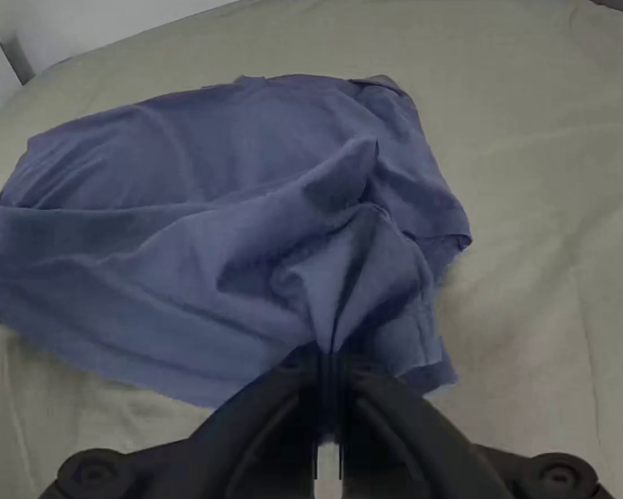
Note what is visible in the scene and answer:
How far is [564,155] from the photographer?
0.700 feet

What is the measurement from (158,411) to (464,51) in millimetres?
488

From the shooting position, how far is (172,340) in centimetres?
18.7

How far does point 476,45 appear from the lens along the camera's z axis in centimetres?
33.4

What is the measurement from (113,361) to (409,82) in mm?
374

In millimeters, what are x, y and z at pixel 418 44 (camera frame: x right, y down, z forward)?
(144, -276, 356)

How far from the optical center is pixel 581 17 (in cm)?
36.3

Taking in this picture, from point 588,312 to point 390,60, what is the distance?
34.4 centimetres

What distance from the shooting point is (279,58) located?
390mm

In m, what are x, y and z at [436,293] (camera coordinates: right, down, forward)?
(0.077, 0.029, 0.188)

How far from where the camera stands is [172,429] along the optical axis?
0.169 metres

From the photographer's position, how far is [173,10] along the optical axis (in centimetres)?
80.1

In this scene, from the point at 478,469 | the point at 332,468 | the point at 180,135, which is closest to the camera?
the point at 478,469

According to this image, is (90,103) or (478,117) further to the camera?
(90,103)

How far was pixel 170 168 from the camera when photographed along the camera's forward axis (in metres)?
0.271

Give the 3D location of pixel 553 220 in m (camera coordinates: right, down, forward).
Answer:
(0.178, -0.017, 0.190)

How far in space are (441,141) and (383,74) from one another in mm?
133

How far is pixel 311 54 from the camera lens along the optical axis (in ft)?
1.253

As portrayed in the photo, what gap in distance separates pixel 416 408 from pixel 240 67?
1.505 ft

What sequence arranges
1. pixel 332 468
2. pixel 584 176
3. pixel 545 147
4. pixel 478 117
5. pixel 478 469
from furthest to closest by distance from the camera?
pixel 478 117 → pixel 545 147 → pixel 584 176 → pixel 332 468 → pixel 478 469

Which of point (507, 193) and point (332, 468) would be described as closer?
point (332, 468)

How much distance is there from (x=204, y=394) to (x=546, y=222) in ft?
0.842

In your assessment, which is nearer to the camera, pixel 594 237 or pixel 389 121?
pixel 594 237
